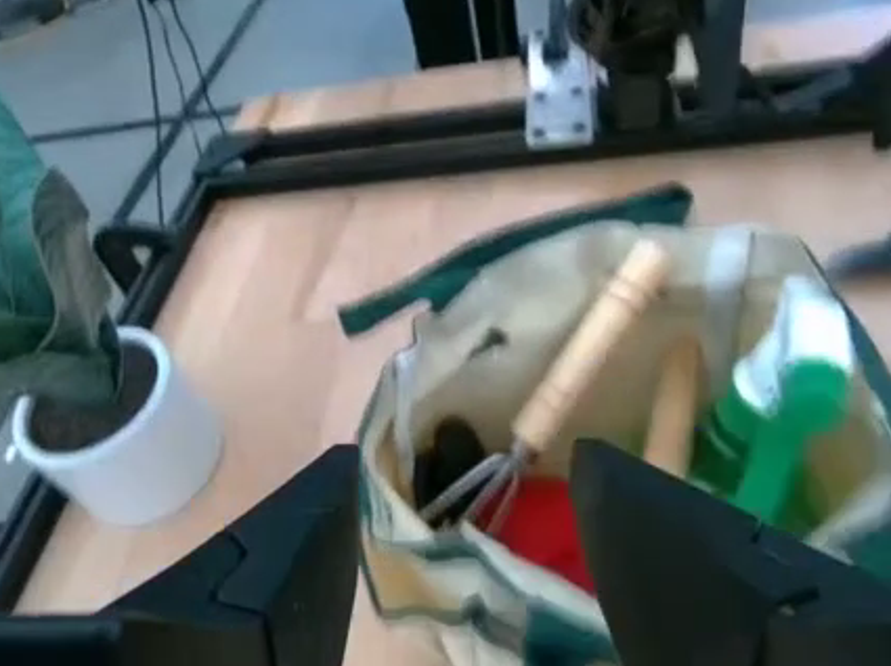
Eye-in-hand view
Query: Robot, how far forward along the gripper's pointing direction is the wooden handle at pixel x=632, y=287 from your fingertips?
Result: 159 mm
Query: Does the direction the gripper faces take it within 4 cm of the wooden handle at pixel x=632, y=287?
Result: no
